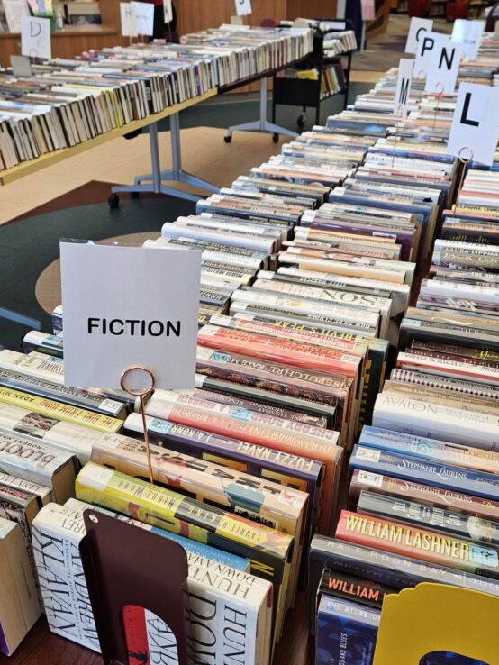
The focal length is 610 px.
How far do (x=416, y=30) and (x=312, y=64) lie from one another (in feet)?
11.9

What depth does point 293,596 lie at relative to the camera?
91cm

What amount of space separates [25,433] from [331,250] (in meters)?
0.90

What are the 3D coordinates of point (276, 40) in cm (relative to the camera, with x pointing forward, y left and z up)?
(499, -21, 232)

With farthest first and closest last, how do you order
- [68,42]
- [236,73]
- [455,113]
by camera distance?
[68,42] > [236,73] > [455,113]

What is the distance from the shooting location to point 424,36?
2.71 m

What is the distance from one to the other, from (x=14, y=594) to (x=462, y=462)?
2.21ft

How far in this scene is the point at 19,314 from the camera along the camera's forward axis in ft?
10.5

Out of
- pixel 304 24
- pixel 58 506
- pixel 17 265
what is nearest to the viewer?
pixel 58 506

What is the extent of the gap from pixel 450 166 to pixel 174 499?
68.2 inches

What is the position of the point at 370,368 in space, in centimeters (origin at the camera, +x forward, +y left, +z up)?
(118, -24, -7)

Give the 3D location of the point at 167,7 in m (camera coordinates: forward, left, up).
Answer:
(4.62, 0.61, 2.38)

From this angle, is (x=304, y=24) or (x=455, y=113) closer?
(x=455, y=113)

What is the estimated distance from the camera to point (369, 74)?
924cm

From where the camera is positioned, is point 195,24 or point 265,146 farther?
point 195,24

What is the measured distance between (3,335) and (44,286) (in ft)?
1.80

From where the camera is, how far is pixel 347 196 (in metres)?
1.87

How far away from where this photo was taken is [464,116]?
2.04 meters

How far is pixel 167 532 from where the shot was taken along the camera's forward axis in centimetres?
82

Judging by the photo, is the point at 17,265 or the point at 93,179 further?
the point at 93,179

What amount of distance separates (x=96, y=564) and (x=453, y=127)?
185 centimetres

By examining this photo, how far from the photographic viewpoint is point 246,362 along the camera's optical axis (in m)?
1.14

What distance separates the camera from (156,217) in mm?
4492
